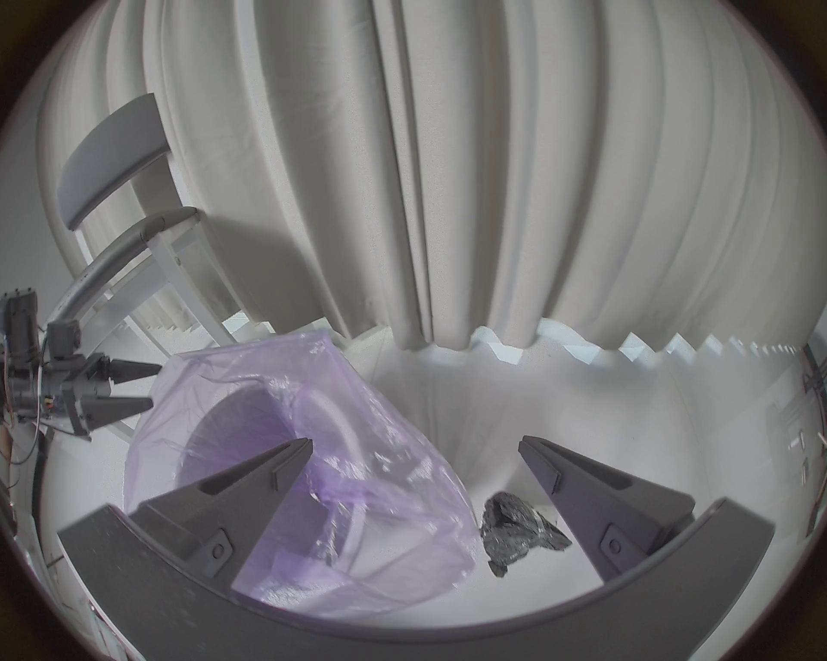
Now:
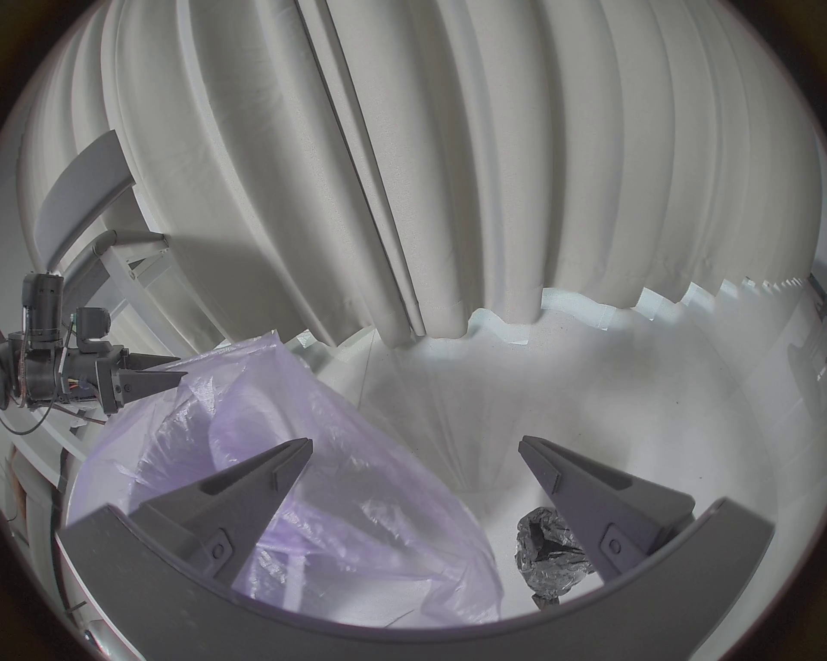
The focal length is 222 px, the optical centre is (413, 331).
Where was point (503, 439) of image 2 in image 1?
[482, 439]
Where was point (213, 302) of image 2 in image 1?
[241, 280]
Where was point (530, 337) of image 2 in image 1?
[521, 359]
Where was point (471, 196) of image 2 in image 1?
[495, 235]
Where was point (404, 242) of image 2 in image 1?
[431, 266]
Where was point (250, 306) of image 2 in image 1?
[275, 288]
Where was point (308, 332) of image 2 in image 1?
[324, 321]
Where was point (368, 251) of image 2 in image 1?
[399, 268]
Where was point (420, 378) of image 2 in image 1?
[422, 378]
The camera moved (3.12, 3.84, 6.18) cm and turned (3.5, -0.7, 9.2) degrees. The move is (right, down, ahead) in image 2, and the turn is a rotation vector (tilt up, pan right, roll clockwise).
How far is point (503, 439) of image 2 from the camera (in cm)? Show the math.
In image 1: (482, 439)
Lens distortion: too large to triangulate
Depth by eye ≈ 29.3 cm
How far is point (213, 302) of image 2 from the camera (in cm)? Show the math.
In image 1: (241, 280)
Lens distortion: too large to triangulate
Depth by eye ≈ 39.9 cm
